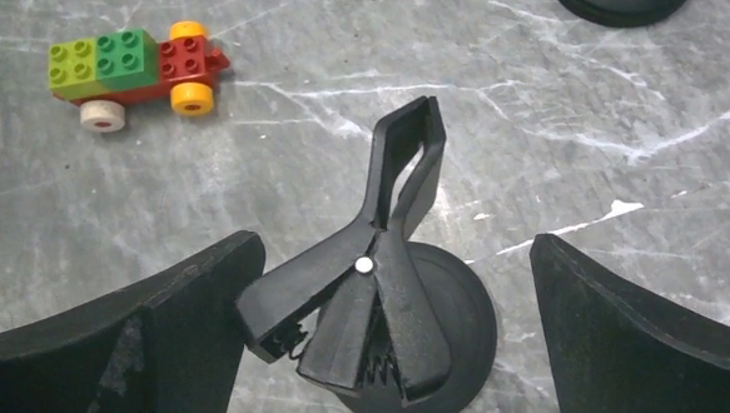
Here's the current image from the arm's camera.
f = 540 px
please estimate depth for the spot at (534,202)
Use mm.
346 millimeters
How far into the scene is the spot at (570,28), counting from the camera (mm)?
369 millimeters
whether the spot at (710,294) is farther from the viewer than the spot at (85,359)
yes
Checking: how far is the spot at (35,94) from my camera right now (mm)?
418 millimeters
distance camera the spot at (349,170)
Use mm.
369 millimeters
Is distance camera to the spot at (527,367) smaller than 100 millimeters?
no
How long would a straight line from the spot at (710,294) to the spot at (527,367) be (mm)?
122 millimeters
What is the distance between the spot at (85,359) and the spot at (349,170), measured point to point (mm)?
298 millimeters
